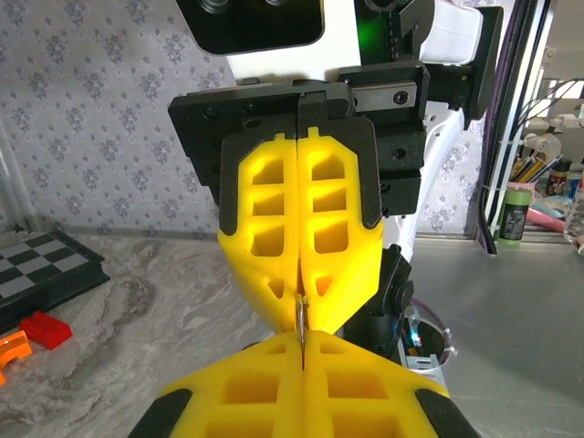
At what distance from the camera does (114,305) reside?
54.9 centimetres

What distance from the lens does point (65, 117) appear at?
0.726 metres

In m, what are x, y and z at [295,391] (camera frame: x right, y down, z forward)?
(0.000, 0.031, 0.064)

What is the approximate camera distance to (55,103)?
715 mm

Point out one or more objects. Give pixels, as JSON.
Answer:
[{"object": "keyring", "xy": [300, 317]}]

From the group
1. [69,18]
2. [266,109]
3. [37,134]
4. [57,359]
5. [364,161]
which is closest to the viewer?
[364,161]

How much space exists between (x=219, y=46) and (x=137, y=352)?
0.450 m

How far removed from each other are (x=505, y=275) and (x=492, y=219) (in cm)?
12.3

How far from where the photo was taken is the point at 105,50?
2.171 feet

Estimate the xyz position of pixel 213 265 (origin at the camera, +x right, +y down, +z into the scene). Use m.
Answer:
(-0.149, 0.084, 0.646)

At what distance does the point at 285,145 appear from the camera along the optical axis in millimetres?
120

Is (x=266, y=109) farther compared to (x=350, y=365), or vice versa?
(x=266, y=109)

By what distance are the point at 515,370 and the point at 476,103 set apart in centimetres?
33.1

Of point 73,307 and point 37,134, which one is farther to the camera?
point 37,134

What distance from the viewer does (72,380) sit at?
0.426 m

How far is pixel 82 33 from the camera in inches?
25.65

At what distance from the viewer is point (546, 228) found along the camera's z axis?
2.508 feet

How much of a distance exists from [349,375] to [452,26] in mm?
374
